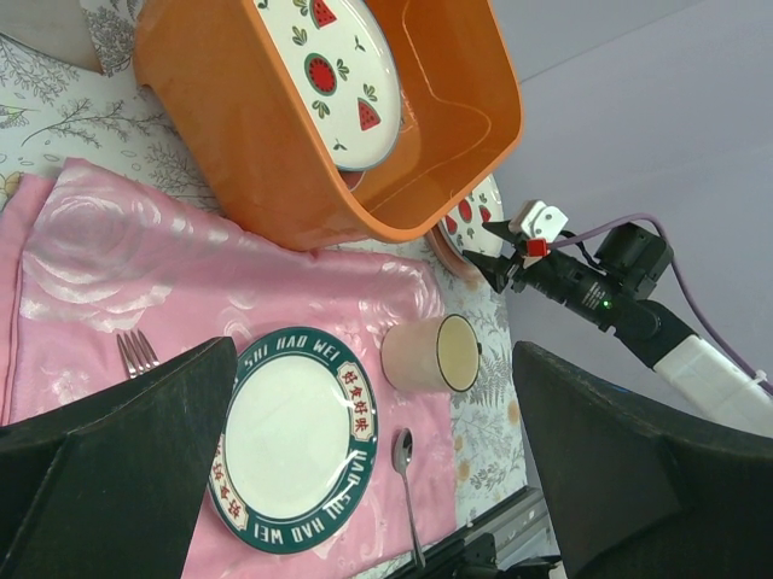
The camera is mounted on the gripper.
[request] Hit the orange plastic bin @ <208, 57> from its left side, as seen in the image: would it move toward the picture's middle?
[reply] yes
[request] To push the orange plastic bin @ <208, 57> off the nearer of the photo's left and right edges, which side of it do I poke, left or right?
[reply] right
